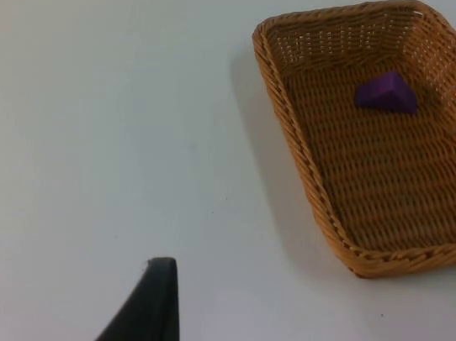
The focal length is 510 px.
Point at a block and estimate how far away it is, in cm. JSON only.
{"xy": [384, 94], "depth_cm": 51.3}
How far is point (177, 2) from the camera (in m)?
0.689
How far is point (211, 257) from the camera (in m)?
0.441
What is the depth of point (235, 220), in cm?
46.4
